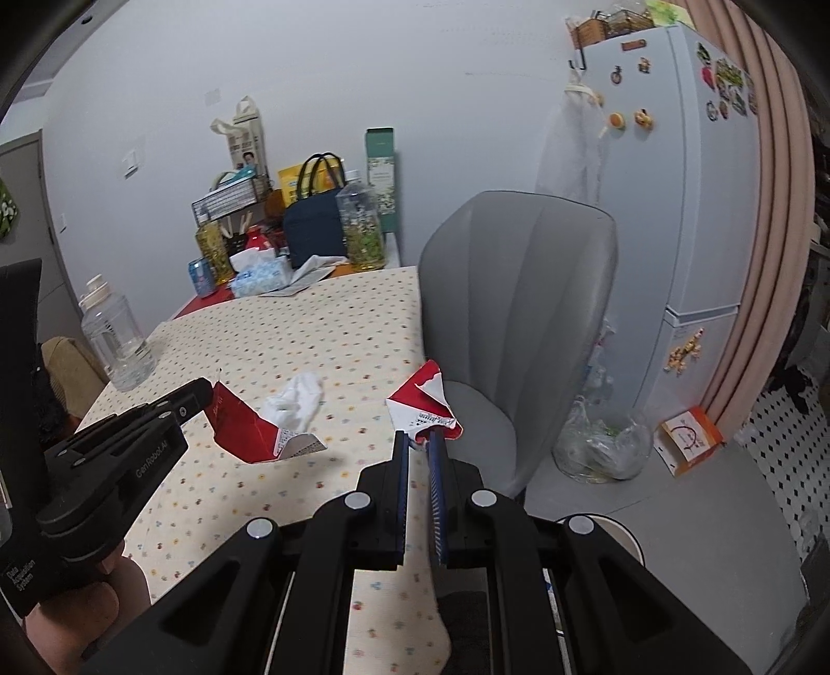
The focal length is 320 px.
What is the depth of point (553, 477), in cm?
97.7
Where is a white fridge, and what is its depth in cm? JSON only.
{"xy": [675, 270], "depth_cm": 63.7}
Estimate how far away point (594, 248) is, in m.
0.408
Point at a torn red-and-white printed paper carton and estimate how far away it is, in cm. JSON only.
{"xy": [419, 406], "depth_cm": 16.6}
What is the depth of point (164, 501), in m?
0.245
